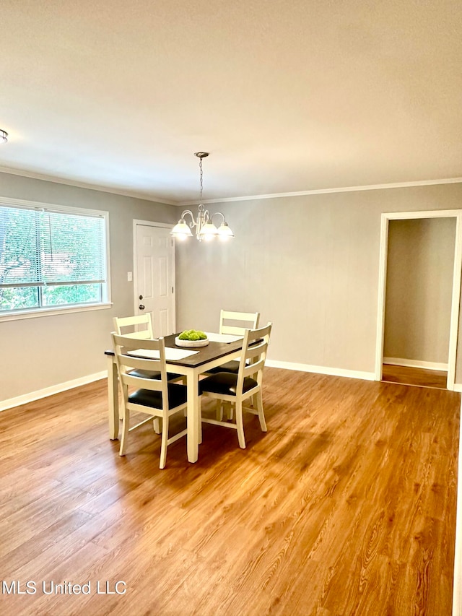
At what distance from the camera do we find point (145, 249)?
5691 millimetres

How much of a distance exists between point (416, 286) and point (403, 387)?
5.38 feet

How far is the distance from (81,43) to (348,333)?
4.33m

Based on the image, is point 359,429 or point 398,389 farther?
point 398,389

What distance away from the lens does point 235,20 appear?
4.85ft

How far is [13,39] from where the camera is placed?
1625mm

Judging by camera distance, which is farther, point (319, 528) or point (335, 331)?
point (335, 331)

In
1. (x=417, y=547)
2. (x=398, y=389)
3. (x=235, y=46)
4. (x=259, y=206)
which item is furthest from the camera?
(x=259, y=206)

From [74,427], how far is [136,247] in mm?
2774

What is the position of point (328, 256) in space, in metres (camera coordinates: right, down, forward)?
(1.29, -0.68, 5.15)

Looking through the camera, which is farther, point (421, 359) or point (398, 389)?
point (421, 359)

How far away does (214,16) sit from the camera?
57.5 inches

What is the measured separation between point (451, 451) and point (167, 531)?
2300 millimetres

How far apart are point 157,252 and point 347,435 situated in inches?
151

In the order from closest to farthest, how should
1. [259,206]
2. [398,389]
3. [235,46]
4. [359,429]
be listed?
[235,46], [359,429], [398,389], [259,206]

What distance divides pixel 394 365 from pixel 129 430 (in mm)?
4312

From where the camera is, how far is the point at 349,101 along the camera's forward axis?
223 cm

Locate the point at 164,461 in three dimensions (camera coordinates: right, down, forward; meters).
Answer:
(-0.49, 1.13, 2.87)

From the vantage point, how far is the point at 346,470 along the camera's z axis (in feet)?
9.30

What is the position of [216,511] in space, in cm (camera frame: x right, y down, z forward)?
(-9, 123, 236)

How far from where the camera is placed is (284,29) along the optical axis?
153 centimetres

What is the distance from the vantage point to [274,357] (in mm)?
5641

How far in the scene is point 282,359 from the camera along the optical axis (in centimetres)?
558
